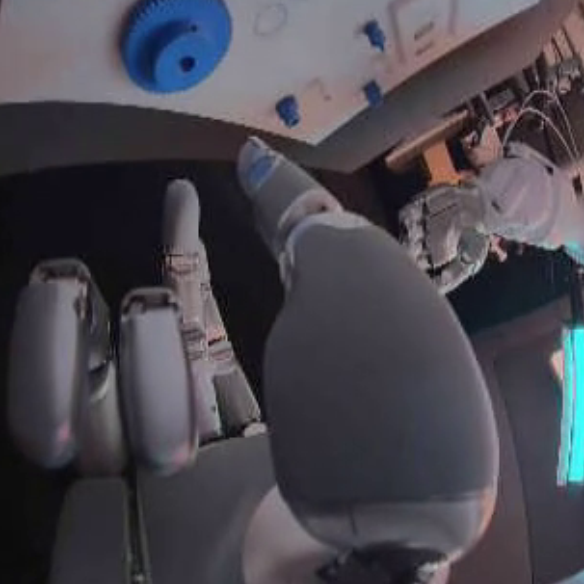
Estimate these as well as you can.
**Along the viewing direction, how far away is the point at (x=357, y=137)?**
About 18.1 in.

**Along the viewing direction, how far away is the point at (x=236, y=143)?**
About 10.9 in.

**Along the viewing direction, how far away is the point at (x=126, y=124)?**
About 5.9 in.

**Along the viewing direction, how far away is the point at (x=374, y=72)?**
About 9.7 in.

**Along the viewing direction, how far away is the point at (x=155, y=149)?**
About 7.9 in.

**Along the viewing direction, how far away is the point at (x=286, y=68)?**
About 7.3 in.

